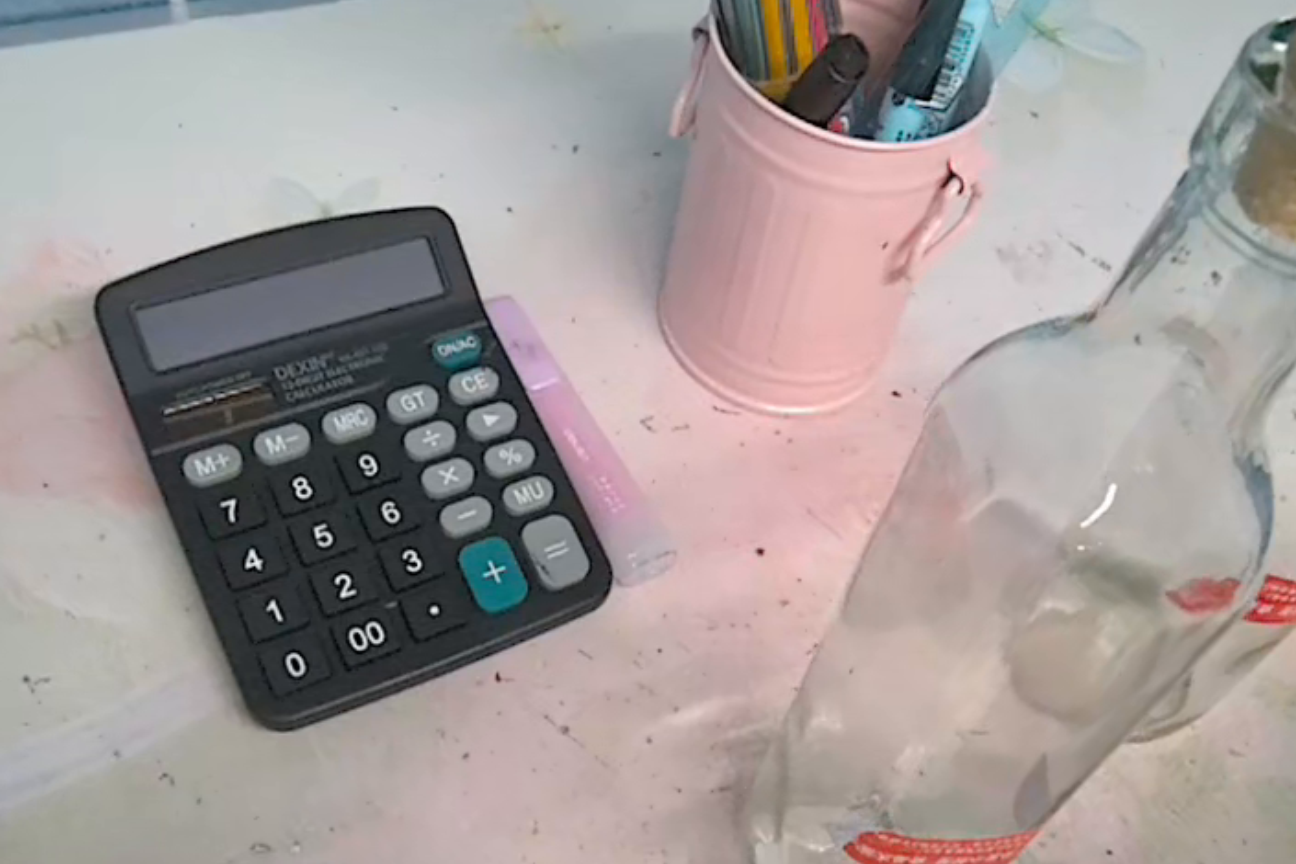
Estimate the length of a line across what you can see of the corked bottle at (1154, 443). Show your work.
True size ≈ 5.3 cm
Edge pixels: (974, 356), (1271, 499)
Size in the image = √((1271 − 974)² + (499 − 356)²) = 330 px
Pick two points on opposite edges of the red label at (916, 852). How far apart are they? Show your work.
True size ≈ 4.2 cm
Edge pixels: (846, 853), (1021, 851)
Size in the image = √((1021 − 846)² + (853 − 851)²) = 175 px
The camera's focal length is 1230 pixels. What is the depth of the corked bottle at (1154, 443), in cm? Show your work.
Depth = focal length × true size / size in the image = 1230 × 5.3 / 330 = 19.8 cm
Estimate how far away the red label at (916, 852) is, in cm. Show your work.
Depth = focal length × true size / size in the image = 1230 × 4.2 / 175 = 29.5 cm
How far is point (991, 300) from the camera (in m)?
0.514
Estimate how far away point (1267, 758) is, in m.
0.426
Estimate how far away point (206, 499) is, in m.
0.371
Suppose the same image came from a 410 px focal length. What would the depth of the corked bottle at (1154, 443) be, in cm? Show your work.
Depth = focal length × true size / size in the image = 410 × 5.3 / 330 = 6.6 cm
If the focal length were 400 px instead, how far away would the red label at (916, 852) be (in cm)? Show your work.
Depth = focal length × true size / size in the image = 400 × 4.2 / 175 = 9.6 cm
